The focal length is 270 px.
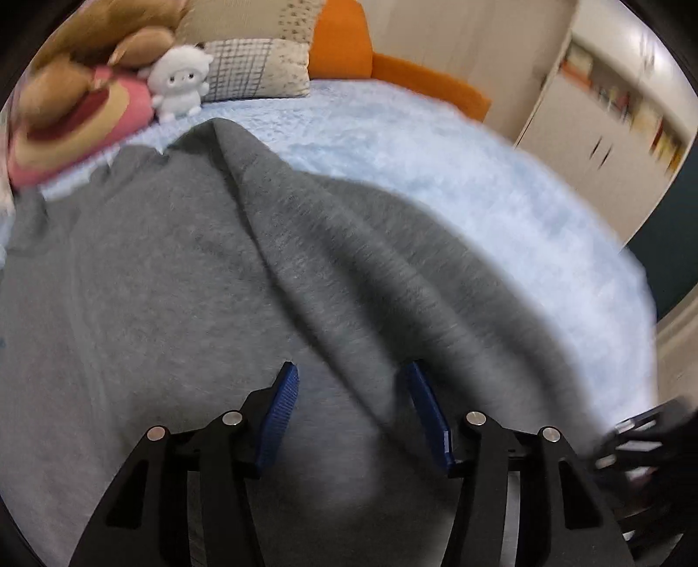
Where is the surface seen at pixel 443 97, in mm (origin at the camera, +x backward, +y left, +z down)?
(-629, -290, -638)

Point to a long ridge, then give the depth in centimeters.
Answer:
(330, 278), 12.8 centimeters

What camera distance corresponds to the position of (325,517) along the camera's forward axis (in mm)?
79

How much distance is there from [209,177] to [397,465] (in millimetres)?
238

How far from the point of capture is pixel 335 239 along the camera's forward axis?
0.129 meters

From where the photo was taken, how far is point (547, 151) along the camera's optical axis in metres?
1.136

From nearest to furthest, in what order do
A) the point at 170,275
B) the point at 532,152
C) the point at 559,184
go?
1. the point at 170,275
2. the point at 559,184
3. the point at 532,152

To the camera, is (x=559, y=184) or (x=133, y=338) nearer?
(x=133, y=338)

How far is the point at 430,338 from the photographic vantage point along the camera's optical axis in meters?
0.111

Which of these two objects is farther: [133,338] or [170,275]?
[170,275]

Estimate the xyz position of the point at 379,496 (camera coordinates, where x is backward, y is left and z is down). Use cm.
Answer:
(-8.8, -1.2, 8.0)

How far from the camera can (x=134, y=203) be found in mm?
156

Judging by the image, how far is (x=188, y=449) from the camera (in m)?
0.061

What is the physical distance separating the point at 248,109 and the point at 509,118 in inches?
79.42

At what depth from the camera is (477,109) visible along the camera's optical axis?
1.951 ft

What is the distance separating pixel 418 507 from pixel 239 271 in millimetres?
144

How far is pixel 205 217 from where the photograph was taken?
0.505 ft

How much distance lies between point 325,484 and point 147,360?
9.6cm
